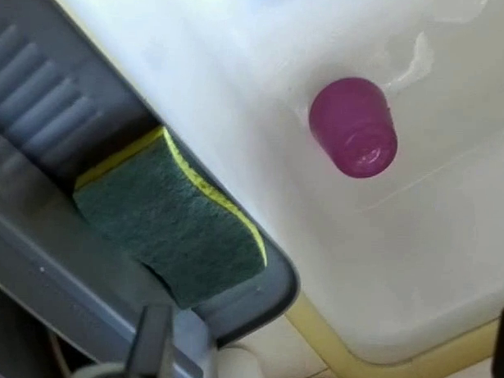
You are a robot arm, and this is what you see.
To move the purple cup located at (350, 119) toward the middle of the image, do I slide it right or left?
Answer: left
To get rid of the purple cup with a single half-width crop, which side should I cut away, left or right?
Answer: right
